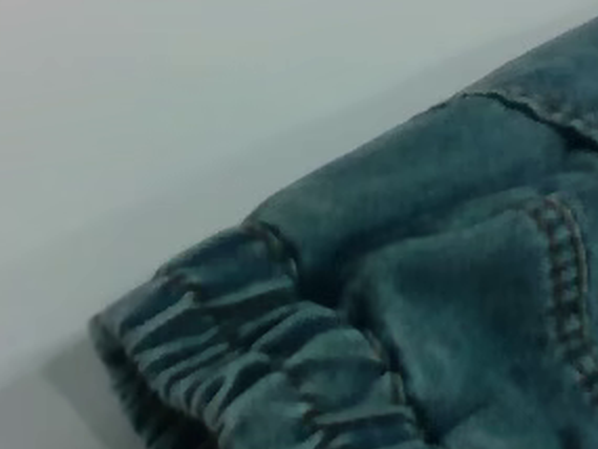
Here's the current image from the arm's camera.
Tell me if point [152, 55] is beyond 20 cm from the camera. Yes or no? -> yes
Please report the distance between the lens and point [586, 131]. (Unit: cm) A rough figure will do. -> 29 cm
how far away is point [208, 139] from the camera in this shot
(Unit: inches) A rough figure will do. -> 12 in
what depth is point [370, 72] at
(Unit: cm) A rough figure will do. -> 34 cm
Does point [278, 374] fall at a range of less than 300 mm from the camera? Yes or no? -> yes
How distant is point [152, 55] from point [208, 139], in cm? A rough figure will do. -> 3 cm
